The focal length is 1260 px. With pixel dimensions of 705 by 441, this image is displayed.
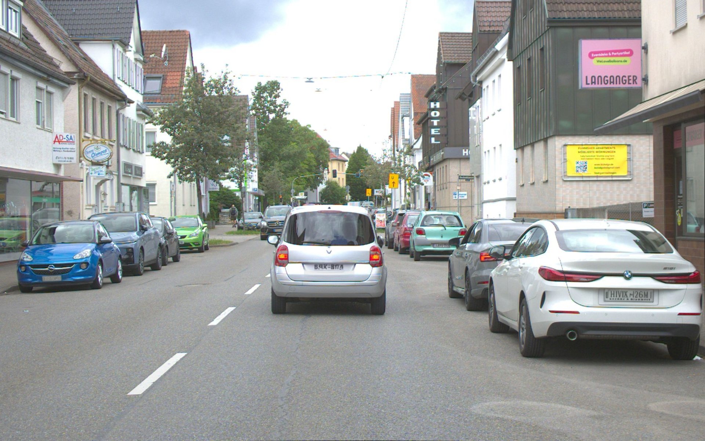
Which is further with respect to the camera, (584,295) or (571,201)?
(571,201)

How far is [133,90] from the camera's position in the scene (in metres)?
55.4

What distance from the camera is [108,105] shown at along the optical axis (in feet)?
162

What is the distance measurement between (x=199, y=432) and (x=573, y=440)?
2556 millimetres

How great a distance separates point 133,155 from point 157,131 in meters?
6.97

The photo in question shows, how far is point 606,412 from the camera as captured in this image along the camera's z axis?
9.62 metres

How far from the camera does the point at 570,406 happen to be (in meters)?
9.96

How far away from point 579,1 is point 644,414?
96.2ft

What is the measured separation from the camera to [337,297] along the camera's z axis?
56.4ft

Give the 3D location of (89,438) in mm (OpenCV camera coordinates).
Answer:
(-1766, 1494, 8513)

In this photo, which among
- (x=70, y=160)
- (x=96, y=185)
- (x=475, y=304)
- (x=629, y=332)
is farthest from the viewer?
(x=96, y=185)

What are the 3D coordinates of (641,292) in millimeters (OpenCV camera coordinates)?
(2803, 729, 12119)

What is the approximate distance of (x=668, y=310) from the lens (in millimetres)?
12116

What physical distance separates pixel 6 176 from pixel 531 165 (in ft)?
61.1

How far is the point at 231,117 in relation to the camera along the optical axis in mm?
56199

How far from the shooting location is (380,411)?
9.63m

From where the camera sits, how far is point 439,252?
38.0 m

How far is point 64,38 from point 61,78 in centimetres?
638

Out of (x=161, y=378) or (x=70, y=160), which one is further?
(x=70, y=160)

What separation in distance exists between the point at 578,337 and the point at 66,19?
45.2 meters

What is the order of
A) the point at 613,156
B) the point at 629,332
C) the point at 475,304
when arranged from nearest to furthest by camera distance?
the point at 629,332 → the point at 475,304 → the point at 613,156

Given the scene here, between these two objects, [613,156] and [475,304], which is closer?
[475,304]

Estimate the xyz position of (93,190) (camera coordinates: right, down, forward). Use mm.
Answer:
(-9355, -935, 45769)
